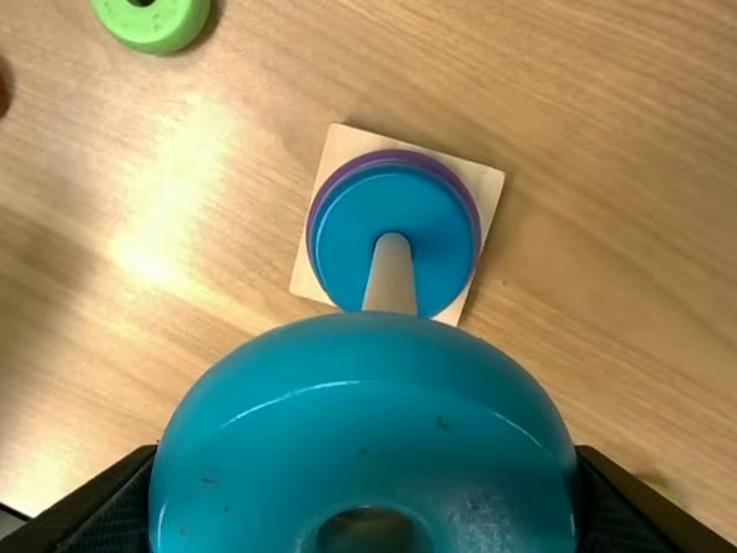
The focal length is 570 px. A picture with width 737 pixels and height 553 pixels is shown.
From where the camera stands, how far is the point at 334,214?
0.227 m

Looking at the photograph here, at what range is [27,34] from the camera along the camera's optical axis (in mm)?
271

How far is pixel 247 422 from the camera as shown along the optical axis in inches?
2.98

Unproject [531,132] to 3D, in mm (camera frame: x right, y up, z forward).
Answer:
(78, 69, 270)

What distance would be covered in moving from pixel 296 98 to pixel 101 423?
21.2cm

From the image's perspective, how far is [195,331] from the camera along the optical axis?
0.305 meters

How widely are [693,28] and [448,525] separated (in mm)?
266

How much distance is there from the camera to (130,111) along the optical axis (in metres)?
0.278

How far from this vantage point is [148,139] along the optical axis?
0.921 feet

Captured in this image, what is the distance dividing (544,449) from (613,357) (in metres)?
0.242

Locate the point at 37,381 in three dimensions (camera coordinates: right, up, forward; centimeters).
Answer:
(-18.7, -5.9, 31.8)

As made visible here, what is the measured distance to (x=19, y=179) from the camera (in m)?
0.289

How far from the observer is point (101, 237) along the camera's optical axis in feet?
0.967

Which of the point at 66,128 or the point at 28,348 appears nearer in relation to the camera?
the point at 66,128

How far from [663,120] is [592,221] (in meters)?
0.056

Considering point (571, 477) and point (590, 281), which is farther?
point (590, 281)

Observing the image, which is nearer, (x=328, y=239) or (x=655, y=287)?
(x=328, y=239)
